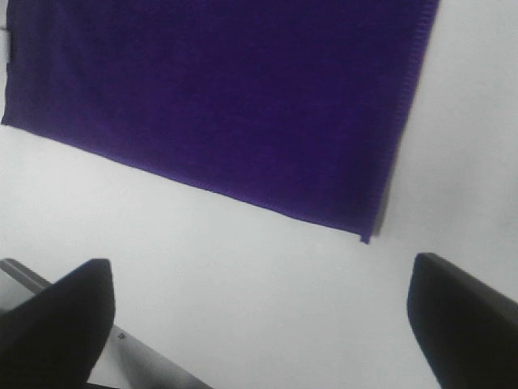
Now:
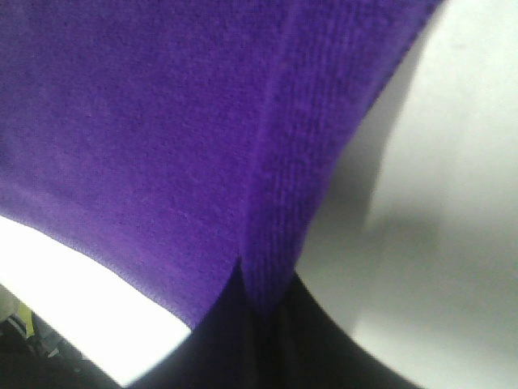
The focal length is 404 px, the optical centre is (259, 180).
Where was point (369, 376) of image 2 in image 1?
on the gripper
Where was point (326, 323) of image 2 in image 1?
on the gripper
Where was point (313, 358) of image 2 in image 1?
on the gripper
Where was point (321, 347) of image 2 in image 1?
on the gripper
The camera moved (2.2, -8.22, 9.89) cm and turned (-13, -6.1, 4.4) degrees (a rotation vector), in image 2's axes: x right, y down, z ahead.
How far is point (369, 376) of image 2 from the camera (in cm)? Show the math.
Same point in image 1: it moves with the camera, so can't triangulate
Depth ≈ 6.3 cm
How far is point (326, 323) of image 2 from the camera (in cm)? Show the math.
Same point in image 1: it moves with the camera, so can't triangulate
Depth ≈ 8.1 cm
